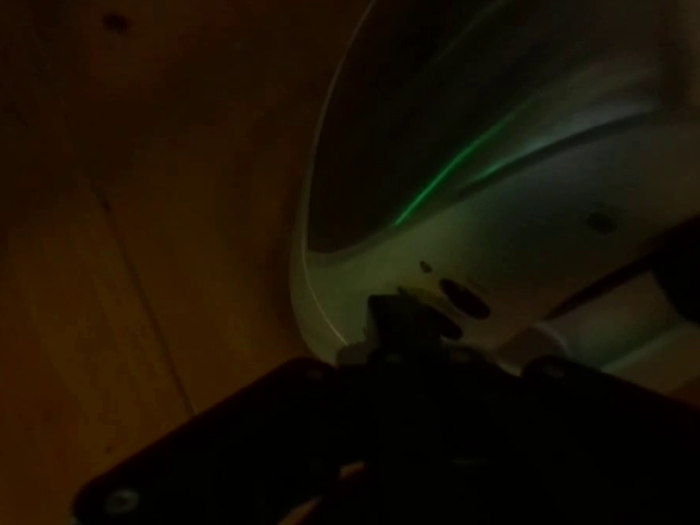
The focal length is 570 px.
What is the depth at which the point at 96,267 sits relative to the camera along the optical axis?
240 mm

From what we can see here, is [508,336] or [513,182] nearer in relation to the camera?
[513,182]

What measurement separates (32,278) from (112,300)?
3.4cm

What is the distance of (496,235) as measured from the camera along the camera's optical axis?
0.154m

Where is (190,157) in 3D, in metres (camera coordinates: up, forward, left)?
(0.053, 0.280, 0.080)

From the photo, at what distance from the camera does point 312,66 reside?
0.335m

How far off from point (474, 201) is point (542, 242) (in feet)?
0.064

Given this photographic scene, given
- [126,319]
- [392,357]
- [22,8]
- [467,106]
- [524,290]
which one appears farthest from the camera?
[22,8]

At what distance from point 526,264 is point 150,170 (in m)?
0.188

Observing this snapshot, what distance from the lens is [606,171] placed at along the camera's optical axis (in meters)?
0.135

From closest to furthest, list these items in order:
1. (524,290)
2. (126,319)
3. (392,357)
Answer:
1. (392,357)
2. (524,290)
3. (126,319)

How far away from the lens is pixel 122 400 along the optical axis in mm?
221

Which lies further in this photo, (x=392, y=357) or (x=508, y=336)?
(x=508, y=336)

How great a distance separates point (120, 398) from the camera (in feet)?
0.725

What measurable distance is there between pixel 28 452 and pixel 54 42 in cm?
20.5

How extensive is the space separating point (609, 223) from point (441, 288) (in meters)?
0.049

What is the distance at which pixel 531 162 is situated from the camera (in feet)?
0.463

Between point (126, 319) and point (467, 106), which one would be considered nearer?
point (467, 106)

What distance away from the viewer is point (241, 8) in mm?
338

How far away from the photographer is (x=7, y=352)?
0.214 m

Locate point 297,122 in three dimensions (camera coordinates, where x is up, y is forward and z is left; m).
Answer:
(0.077, 0.313, 0.029)

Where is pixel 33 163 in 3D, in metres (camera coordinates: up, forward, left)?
(0.046, 0.251, 0.146)
